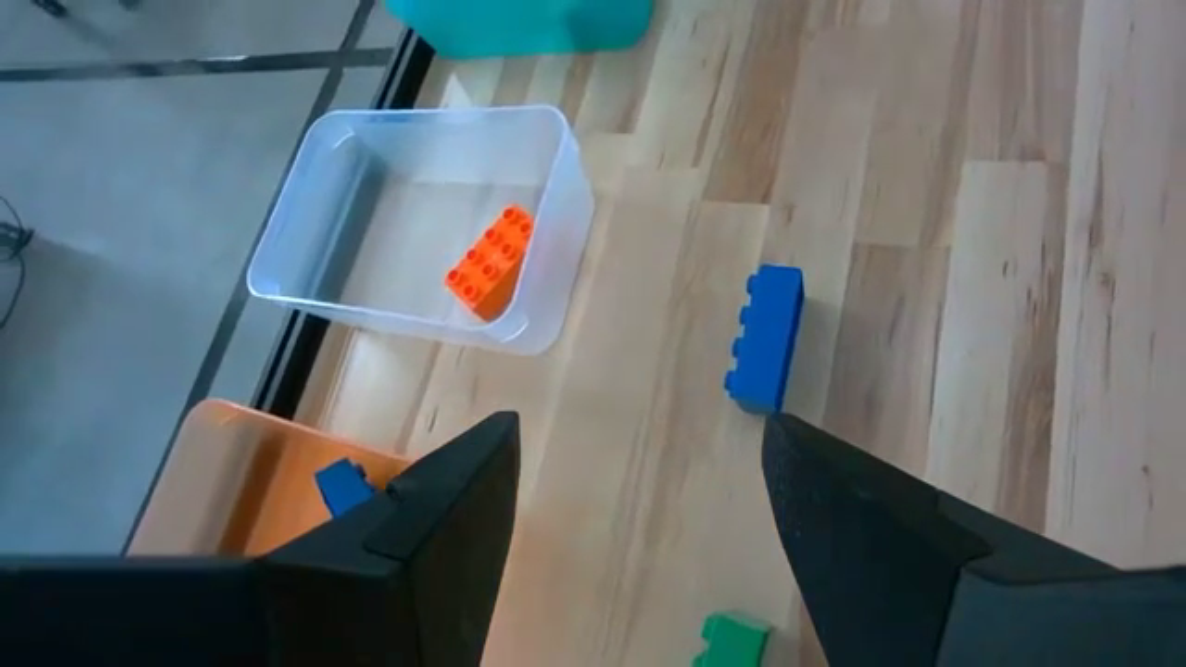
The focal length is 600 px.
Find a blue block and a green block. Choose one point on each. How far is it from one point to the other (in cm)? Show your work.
Blue block: at (764, 345), depth ≈ 26.8 cm
Green block: at (734, 632), depth ≈ 23.9 cm
Difference in the image plane ≈ 11.7 cm
Depth difference = 26.8 - 23.9 = 2.9 cm
Distance = √(difference in the image plane² + depth difference²) = √(11.7² + 2.9²) = 12.1 cm
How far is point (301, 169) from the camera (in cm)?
37.3
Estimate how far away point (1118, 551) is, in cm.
22.9
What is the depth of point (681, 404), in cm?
30.8
